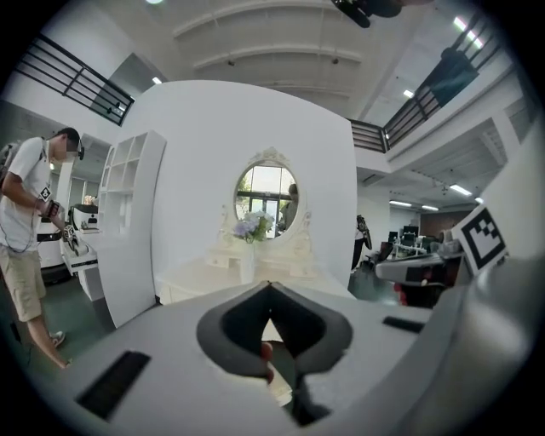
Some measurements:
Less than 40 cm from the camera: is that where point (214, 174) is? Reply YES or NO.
NO
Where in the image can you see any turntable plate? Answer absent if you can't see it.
absent
